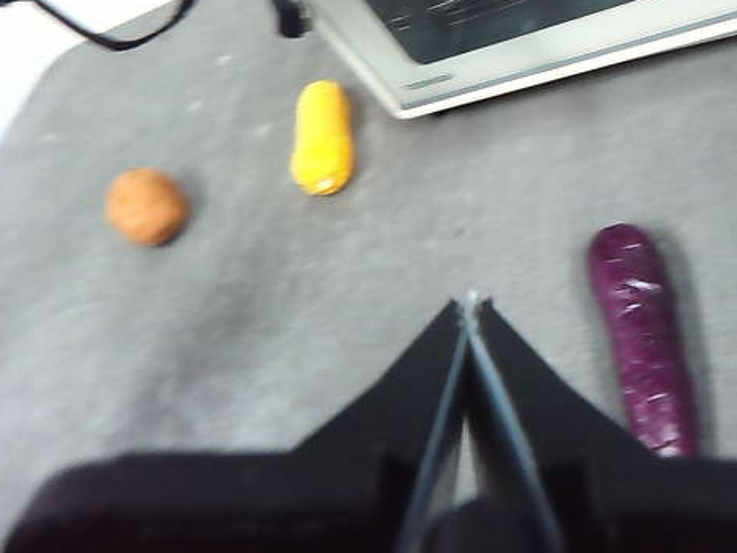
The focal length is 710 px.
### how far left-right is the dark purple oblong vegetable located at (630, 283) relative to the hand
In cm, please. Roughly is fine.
8 cm right, roughly.

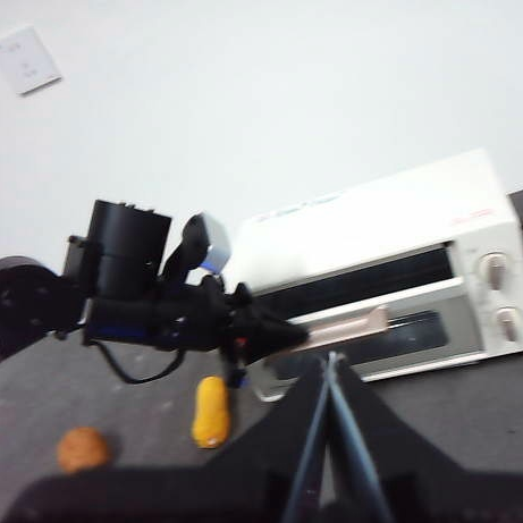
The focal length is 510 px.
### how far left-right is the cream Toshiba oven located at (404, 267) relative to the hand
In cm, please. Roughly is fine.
8 cm right, roughly.

